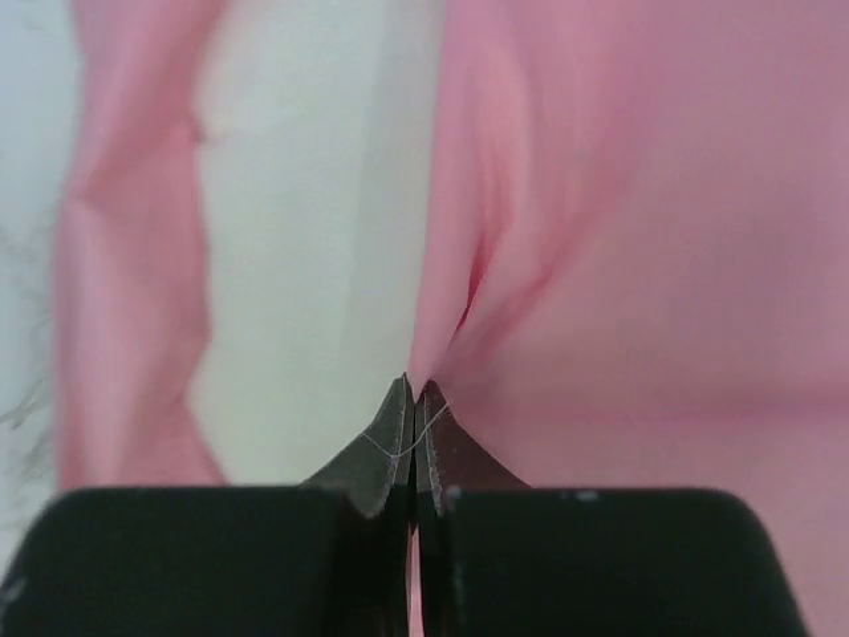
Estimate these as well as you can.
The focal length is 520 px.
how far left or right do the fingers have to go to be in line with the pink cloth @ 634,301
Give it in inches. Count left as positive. -4
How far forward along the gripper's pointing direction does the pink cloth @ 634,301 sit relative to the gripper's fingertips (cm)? 6
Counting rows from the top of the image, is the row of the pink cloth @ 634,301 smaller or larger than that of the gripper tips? smaller
